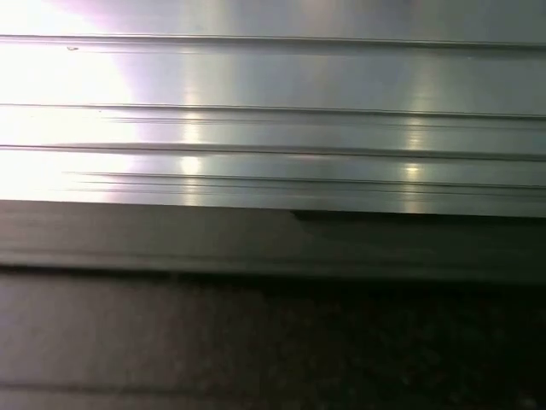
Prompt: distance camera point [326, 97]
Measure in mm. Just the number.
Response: 195

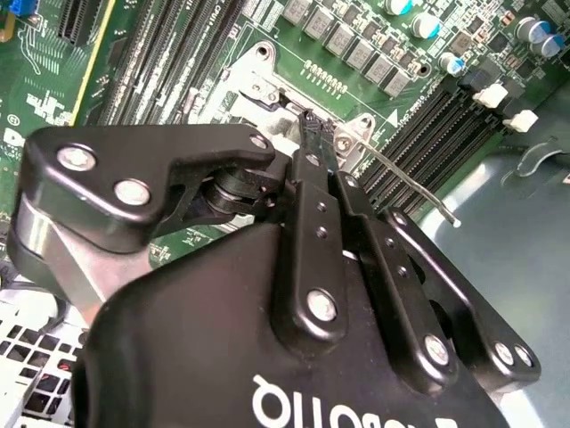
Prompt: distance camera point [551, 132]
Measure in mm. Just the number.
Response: 154

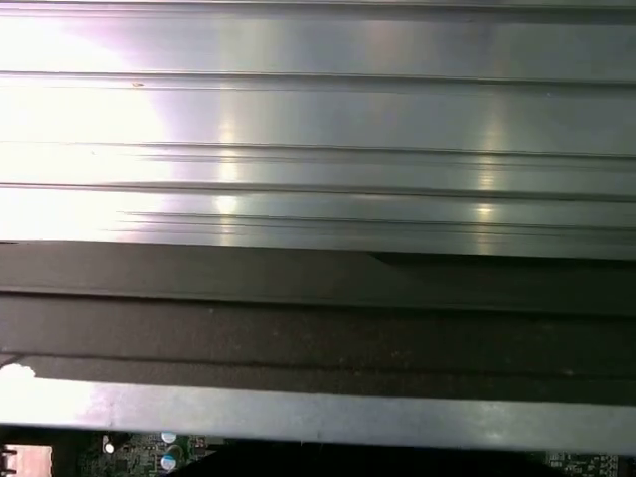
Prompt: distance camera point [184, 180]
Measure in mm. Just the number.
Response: 236

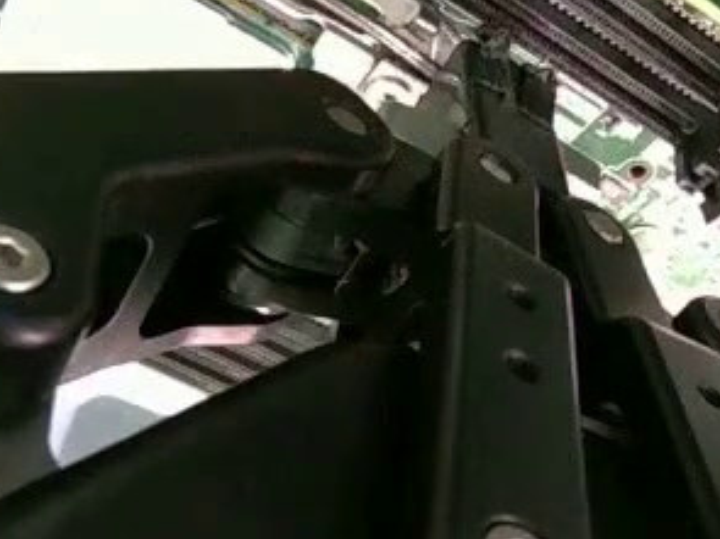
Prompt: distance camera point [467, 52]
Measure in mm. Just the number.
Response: 146

